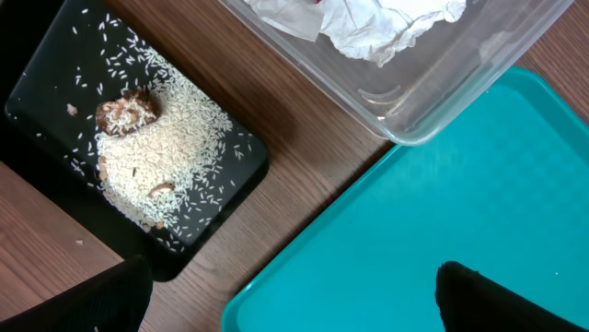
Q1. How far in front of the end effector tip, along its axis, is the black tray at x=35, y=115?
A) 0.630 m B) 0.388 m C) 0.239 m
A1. C)

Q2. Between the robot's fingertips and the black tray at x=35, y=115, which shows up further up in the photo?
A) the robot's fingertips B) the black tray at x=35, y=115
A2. B)

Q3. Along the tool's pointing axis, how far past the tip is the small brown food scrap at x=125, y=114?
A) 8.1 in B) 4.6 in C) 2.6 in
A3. A)

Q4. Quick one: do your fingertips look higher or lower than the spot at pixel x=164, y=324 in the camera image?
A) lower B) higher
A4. B)

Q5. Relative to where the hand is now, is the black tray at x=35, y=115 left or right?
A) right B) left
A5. B)

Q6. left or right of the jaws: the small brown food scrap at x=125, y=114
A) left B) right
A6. A)

